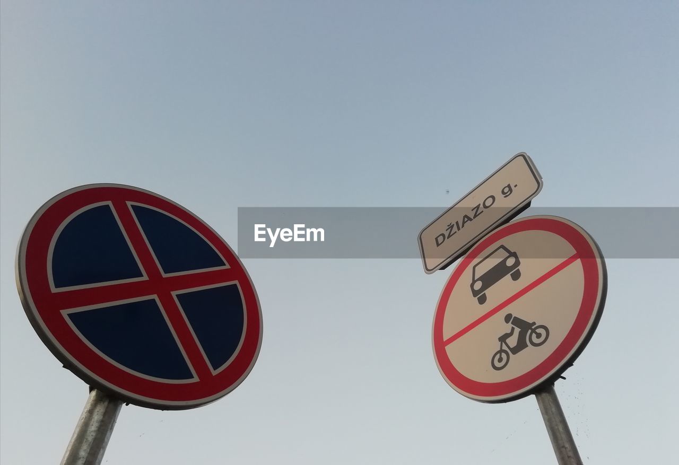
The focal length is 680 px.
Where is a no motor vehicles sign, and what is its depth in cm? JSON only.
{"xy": [519, 308], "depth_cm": 186.7}
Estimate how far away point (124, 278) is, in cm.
169.9
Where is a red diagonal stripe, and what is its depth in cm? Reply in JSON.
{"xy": [511, 299], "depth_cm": 190.3}
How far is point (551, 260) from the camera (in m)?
1.877
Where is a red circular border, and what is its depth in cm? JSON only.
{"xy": [87, 353], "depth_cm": 151.8}
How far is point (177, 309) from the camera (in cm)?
174.0
